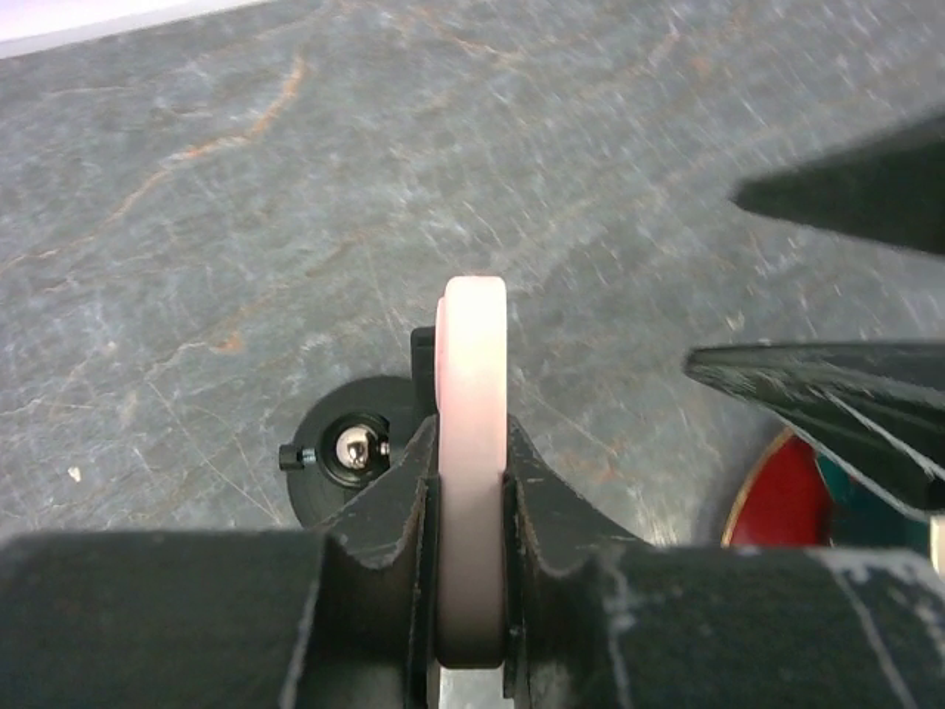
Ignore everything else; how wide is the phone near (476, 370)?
My estimate is 0.011 metres.
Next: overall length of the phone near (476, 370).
My estimate is 0.068 metres.
